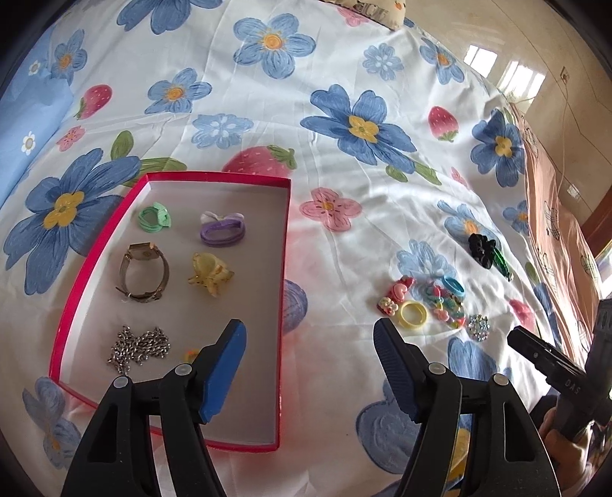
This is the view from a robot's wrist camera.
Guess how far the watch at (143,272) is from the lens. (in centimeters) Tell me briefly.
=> I'd estimate 19.9 cm.
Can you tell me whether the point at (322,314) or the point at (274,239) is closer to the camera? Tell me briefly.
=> That would be the point at (322,314).
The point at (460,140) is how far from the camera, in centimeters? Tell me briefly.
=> 54.4 cm, roughly.
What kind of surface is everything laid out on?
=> The things are on a white fabric sheet printed with blue flowers and strawberries.
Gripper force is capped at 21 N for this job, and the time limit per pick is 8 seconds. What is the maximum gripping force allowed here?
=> 21 N
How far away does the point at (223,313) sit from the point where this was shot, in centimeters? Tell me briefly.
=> The depth is 19.6 cm.
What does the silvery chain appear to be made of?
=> It looks like it is made of metal.
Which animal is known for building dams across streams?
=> Beavers build dams across streams using branches and mud.
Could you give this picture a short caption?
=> Sorting accessories on a floral bed
